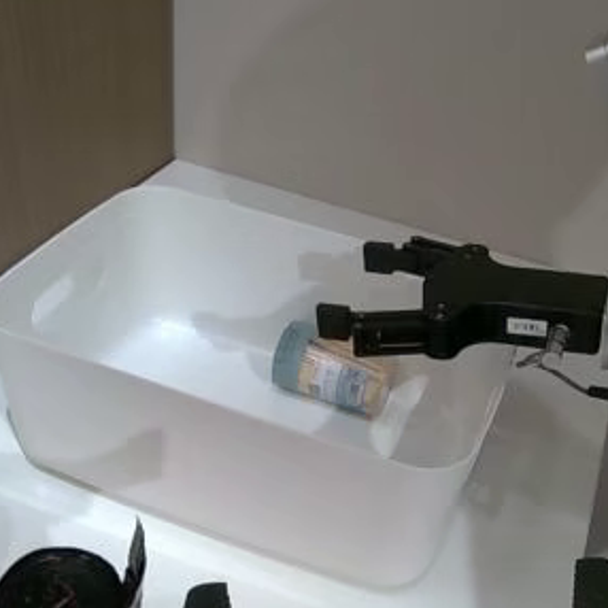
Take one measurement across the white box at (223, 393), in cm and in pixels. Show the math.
Real size ≈ 21.9 cm
Edges: (178, 520), (286, 220)
Apparent size = √((286 − 178)² + (520 − 220)²) = 319 px
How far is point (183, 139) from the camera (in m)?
0.87
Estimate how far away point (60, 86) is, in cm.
68.1
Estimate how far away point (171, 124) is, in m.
0.87
